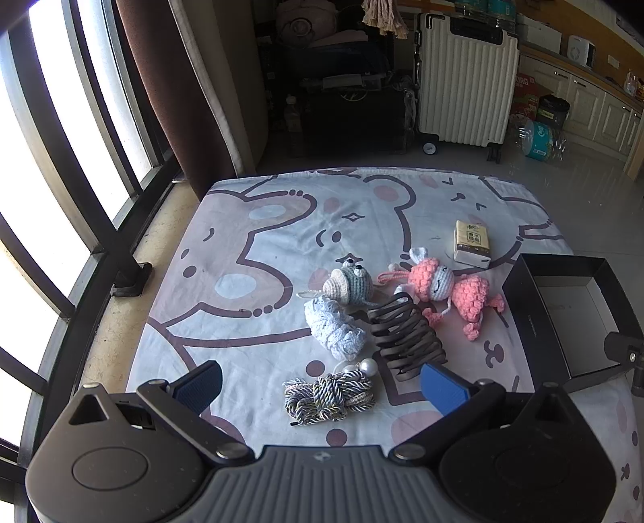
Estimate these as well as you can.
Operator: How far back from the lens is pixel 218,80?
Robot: 429 millimeters
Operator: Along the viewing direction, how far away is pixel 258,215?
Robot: 510 millimeters
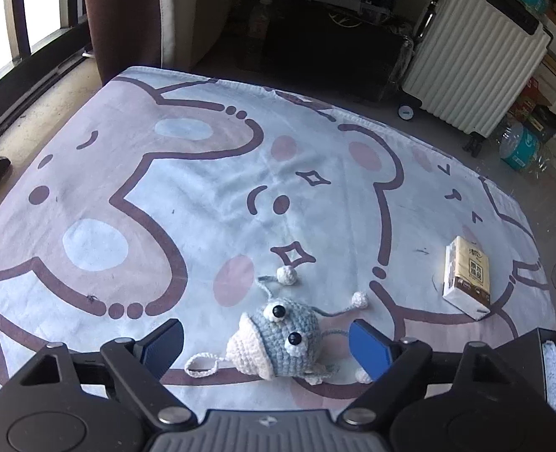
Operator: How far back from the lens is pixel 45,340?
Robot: 167 millimeters
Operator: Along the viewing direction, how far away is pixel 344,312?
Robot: 236 millimeters
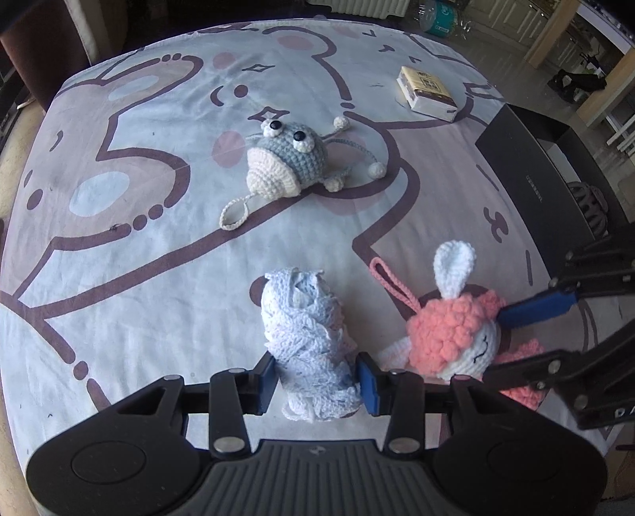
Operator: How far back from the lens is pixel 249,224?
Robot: 195 millimeters
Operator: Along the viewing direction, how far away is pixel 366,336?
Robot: 182 millimeters
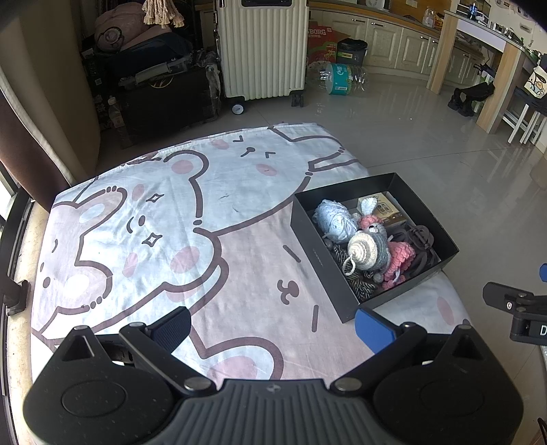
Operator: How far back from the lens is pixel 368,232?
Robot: 308 millimeters
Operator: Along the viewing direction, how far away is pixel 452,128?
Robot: 1047 millimeters
